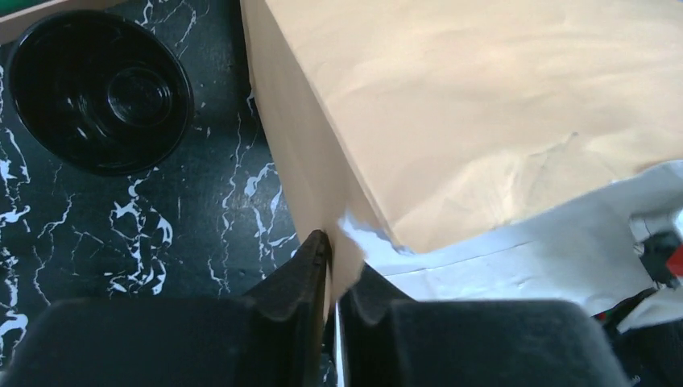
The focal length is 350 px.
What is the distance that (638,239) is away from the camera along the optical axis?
0.577ft

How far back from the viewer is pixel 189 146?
1.027 ft

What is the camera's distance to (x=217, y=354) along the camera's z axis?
0.102 ft

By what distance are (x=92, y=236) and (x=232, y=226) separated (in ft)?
0.397

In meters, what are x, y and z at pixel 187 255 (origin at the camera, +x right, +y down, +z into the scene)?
(-0.144, 0.057, 0.337)

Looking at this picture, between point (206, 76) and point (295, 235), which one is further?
point (295, 235)

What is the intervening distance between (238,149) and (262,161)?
2.5 cm

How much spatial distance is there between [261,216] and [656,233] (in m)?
0.294

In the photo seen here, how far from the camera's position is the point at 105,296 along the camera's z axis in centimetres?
32.4

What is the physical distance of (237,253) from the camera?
35.2 centimetres

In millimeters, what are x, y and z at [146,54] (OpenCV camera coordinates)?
(-130, -98, 237)

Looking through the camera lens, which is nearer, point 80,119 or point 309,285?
point 309,285

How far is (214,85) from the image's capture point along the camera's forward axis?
0.305m

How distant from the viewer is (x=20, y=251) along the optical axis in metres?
0.293

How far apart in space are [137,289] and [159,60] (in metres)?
0.218

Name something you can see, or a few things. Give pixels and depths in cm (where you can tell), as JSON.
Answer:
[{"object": "bag", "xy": [483, 121]}, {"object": "black cup", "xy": [101, 89], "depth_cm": 26.0}]

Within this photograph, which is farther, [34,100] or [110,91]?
[110,91]

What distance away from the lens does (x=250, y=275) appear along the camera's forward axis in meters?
0.362
